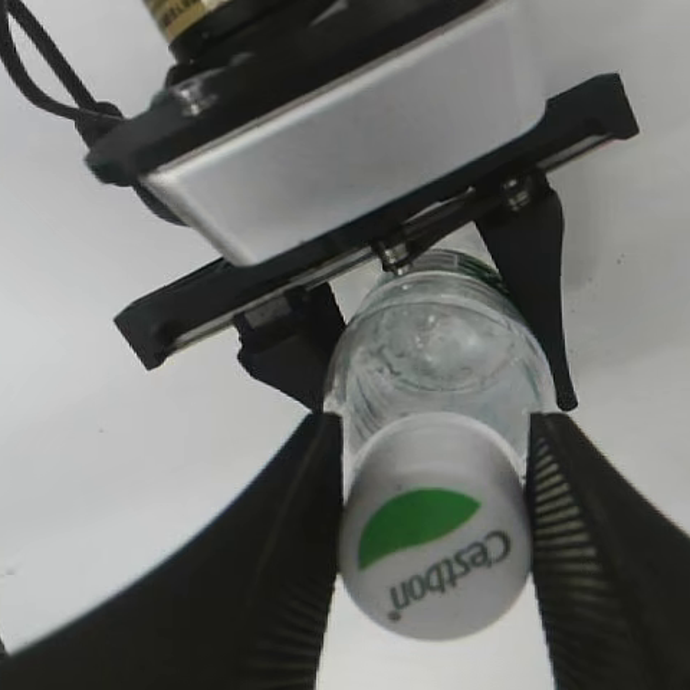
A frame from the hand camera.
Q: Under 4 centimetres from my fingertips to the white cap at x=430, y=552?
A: yes
